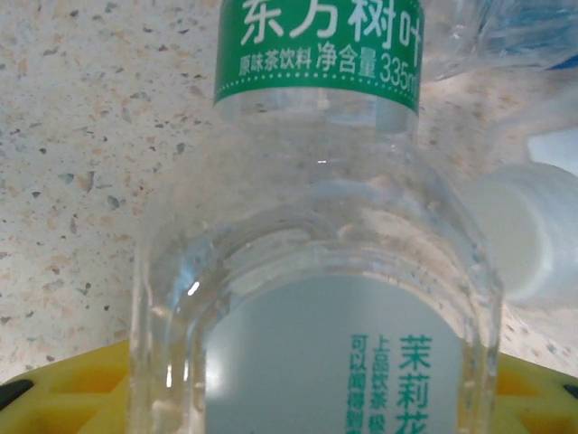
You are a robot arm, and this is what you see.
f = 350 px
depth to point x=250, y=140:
71 mm
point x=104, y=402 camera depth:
57 mm
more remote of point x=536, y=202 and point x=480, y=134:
point x=480, y=134
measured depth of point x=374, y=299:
56 mm
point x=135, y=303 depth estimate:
96 mm
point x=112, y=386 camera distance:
67 mm
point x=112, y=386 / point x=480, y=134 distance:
147 mm
